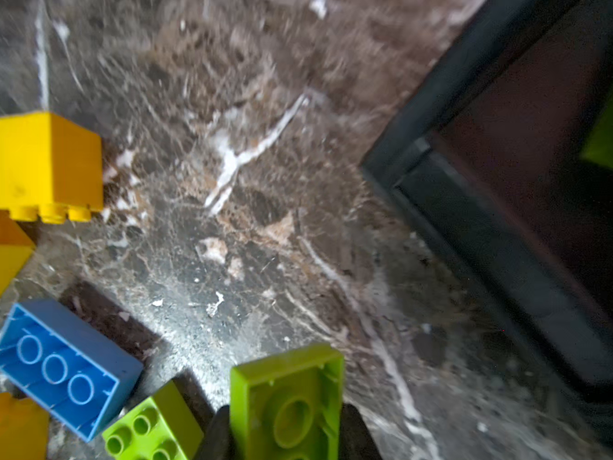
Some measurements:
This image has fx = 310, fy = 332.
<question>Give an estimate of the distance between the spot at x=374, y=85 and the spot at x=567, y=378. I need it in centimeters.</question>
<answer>13.0 cm</answer>
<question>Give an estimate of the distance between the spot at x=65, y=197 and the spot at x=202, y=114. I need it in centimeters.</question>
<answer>7.4 cm</answer>
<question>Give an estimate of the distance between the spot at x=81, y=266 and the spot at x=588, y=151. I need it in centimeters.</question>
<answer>24.1 cm</answer>
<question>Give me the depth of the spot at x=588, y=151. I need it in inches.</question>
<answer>5.3 in</answer>
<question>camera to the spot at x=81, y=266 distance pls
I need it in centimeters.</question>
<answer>15.6 cm</answer>
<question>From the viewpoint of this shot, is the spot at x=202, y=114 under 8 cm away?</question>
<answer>No</answer>
